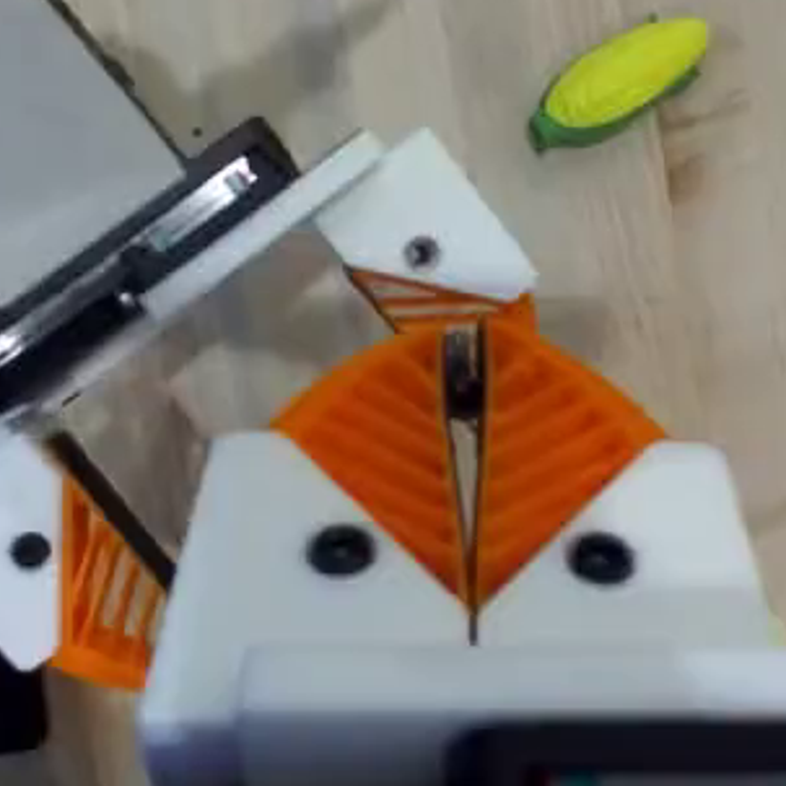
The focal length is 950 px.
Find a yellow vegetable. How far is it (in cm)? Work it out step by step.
Location: (623, 76)
Edge pixels: (528, 134), (706, 32)
Span in pixels = √((706 − 528)² + (134 − 32)²) = 205 px
Actual span ≈ 9.0 cm
Depth = focal length × actual span / span in pixels = 950 × 9.0 / 205 = 41.7 cm
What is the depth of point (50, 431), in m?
0.26
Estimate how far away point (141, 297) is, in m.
0.23
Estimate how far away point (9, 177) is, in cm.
19.7
